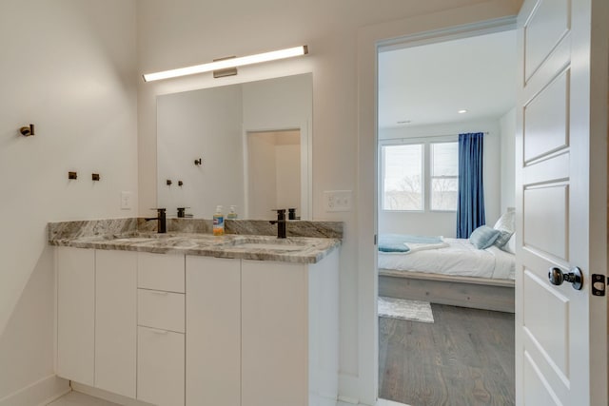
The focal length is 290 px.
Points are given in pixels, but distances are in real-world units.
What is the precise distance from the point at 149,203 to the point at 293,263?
1.48m

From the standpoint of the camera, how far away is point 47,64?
1620mm

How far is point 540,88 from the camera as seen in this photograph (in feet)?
3.61

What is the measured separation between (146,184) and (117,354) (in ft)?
3.76

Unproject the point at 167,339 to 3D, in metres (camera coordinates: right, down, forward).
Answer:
(-0.66, 0.66, 1.41)

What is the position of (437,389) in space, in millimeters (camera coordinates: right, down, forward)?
(787, 1105, 1728)

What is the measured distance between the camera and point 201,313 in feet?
4.41

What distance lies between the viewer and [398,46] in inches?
62.5

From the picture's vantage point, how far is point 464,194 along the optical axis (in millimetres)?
5035

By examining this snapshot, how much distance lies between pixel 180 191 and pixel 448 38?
191 centimetres

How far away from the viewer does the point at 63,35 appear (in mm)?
1696

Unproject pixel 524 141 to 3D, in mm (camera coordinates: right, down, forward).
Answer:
(970, -272, 1283)

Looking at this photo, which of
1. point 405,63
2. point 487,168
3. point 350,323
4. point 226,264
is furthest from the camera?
point 487,168

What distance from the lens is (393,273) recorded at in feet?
10.4

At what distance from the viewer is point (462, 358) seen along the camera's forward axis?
2.05m

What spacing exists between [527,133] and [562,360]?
87 centimetres

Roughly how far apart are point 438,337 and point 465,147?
3740 mm

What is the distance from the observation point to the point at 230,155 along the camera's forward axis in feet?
6.51

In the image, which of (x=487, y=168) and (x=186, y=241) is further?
(x=487, y=168)

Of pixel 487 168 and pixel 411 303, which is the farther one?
pixel 487 168

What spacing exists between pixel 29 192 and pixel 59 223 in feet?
0.74

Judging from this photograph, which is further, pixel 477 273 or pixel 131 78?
pixel 477 273

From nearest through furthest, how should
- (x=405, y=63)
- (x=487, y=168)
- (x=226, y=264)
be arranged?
(x=226, y=264), (x=405, y=63), (x=487, y=168)
